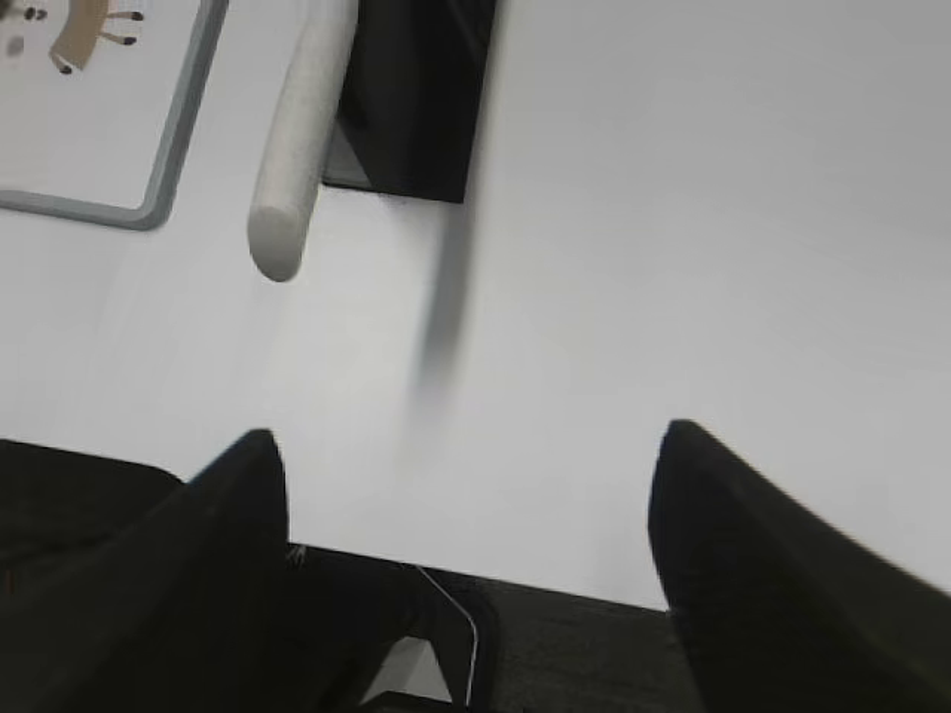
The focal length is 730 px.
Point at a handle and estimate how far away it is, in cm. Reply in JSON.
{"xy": [296, 150], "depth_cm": 24.2}
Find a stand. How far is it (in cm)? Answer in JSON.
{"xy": [422, 106], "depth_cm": 39.0}
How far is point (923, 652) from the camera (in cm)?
6.3
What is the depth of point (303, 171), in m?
0.24
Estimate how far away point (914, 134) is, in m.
0.38
